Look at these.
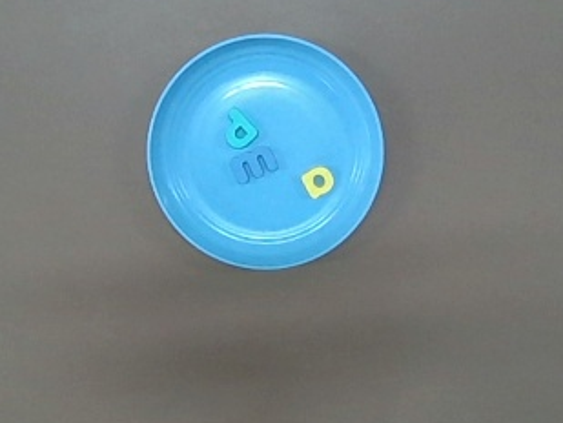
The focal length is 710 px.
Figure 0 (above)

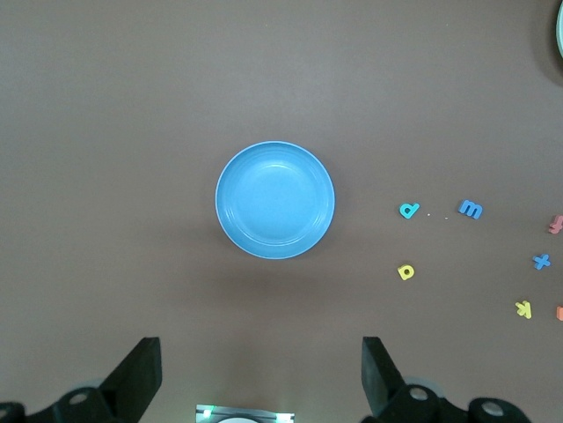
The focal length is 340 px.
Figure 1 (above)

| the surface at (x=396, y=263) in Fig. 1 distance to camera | 0.610 metres. |
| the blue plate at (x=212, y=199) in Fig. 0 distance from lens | 0.613 metres. |
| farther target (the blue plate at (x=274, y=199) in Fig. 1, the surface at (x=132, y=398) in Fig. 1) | The blue plate at (x=274, y=199) in Fig. 1. |
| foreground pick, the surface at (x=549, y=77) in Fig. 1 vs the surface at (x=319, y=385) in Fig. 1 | The surface at (x=549, y=77) in Fig. 1. |
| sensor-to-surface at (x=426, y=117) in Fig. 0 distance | 0.612 metres. |
